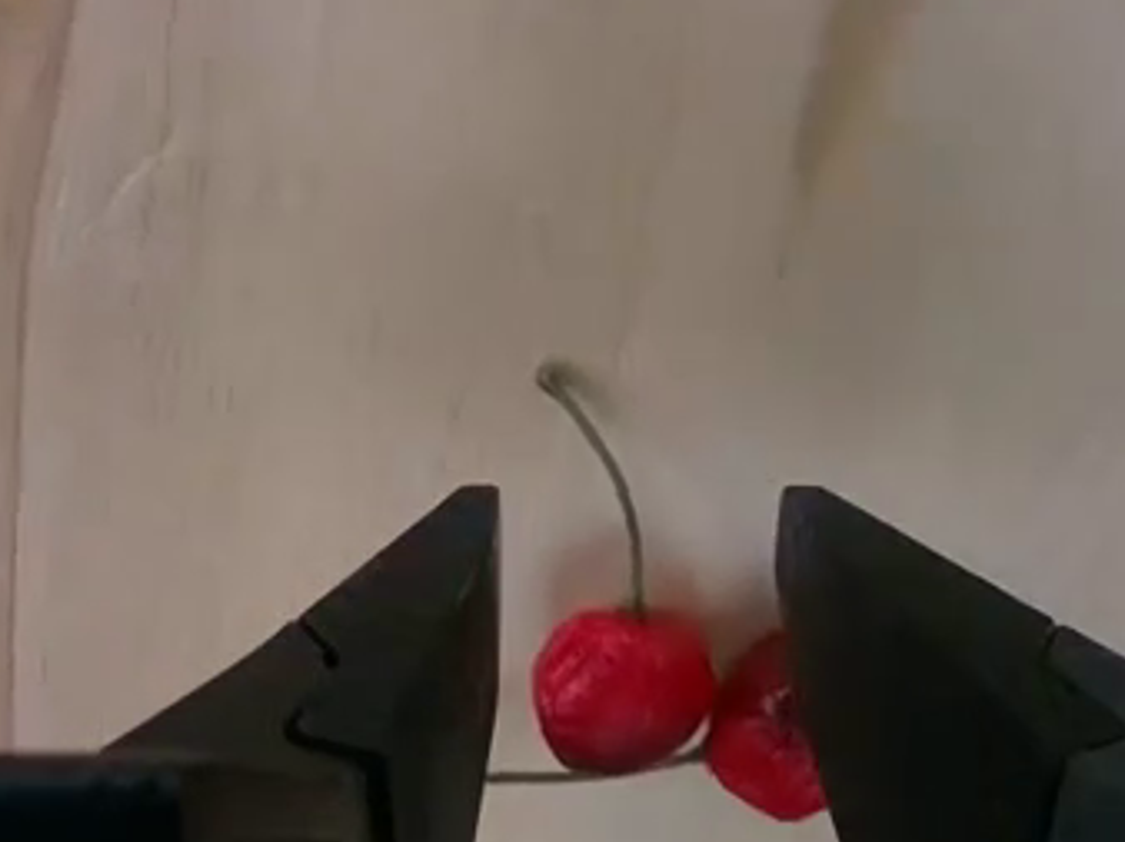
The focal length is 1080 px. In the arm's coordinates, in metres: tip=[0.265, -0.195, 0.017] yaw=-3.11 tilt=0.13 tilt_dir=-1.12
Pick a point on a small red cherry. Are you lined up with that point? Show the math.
Small red cherry: pixel (763, 763)
Going straight down, the gripper lands at: (651, 446)
Error right in the picture: about 0.014 m
Error up in the picture: about -0.036 m
Picture right, in the arm's axes = (cos(yaw), sin(yaw)) = (cos(-3.11), sin(-3.11)) = (-1.000, -0.032)
Picture up, in the arm's axes = (-sin(yaw), cos(yaw)) = (0.032, -1.000)
Move = error right * picture right + error up * picture up = 0.014 * (-1.000, -0.032) + (-0.036) * (0.032, -1.000) = (-0.015, 0.036) m
Target = tip + move = (0.265, -0.195) + (-0.015, 0.036) = (0.250, -0.159) m
Distance to move = sqrt((-0.015)^2 + 0.036^2) = 0.039 m
Lined up (within 0.02 m)? 0.039 >= 0.02, so no
